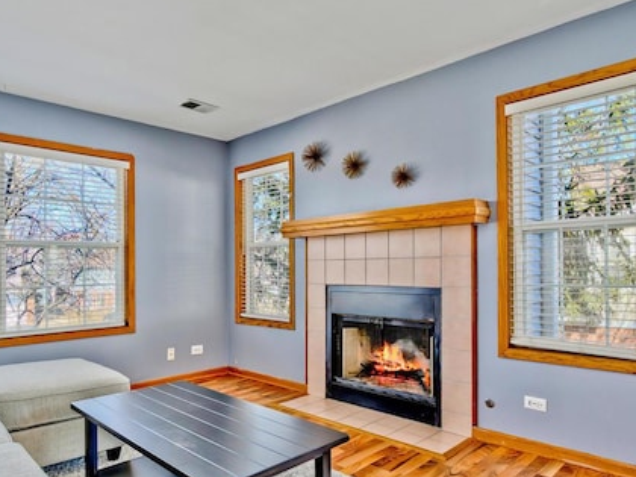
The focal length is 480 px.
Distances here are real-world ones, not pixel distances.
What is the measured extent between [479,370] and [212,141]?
136 inches

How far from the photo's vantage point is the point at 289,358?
14.7ft

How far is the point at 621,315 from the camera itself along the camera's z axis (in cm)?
282

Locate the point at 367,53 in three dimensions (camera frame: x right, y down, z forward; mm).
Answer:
(312, -1227, 3266)

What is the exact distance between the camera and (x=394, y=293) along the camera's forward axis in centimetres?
370

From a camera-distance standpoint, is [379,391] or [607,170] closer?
[607,170]

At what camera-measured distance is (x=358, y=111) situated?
4.06m

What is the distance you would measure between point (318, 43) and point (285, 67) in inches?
16.2

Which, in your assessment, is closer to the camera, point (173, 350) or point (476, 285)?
point (476, 285)

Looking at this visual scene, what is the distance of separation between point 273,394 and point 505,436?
1.95 meters

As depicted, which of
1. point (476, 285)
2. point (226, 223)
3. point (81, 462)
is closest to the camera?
point (81, 462)

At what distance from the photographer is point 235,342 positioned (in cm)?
504

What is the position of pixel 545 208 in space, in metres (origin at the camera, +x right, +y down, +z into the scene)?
(1.41, -0.18, 3.14)

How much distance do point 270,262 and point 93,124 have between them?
2.09m

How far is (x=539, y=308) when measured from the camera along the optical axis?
3.13 m

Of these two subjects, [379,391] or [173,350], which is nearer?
[379,391]

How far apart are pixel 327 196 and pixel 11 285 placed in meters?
2.72

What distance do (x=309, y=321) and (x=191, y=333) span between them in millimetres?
1338

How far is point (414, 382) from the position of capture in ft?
11.9

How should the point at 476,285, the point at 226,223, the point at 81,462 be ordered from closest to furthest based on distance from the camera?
the point at 81,462 < the point at 476,285 < the point at 226,223

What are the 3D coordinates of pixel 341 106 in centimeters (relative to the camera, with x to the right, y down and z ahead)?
(18, -113, 417)

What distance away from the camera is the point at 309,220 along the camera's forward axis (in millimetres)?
4193

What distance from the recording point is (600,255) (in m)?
2.92
